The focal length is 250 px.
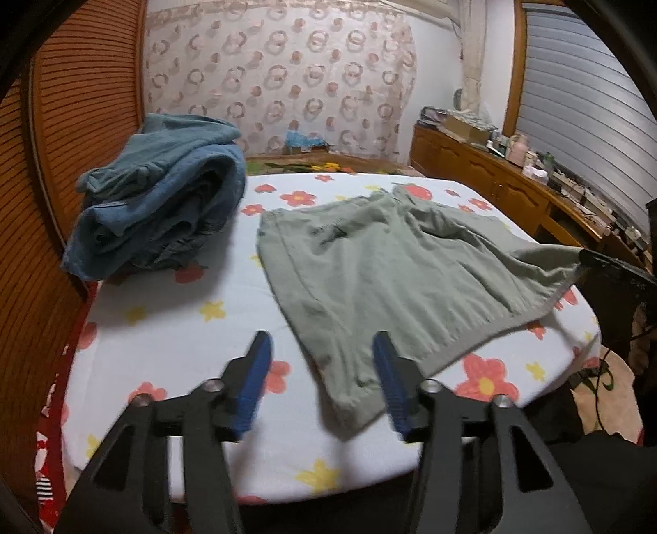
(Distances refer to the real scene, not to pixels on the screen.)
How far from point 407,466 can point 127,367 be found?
223 mm

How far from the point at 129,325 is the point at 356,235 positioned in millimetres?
262

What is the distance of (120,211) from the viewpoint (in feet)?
0.478

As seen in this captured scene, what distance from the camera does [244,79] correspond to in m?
1.558

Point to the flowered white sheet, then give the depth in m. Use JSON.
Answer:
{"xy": [173, 312], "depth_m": 0.204}

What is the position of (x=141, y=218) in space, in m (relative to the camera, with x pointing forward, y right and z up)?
(0.155, -0.139, 0.045)

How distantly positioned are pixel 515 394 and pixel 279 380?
20.4 cm

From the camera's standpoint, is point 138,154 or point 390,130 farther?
point 390,130

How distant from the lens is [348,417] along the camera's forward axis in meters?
0.146

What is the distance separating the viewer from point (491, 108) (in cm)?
148.4

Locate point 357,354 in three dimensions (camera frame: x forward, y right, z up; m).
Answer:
(0.181, 0.026, -0.056)

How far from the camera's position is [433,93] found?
1.820 m

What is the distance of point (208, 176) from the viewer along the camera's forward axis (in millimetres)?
191

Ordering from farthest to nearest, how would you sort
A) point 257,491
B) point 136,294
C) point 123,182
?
point 136,294, point 123,182, point 257,491

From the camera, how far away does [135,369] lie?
0.510 feet

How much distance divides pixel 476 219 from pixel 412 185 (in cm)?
15.2

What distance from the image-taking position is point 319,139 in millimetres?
2012

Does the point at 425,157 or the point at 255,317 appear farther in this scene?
the point at 425,157
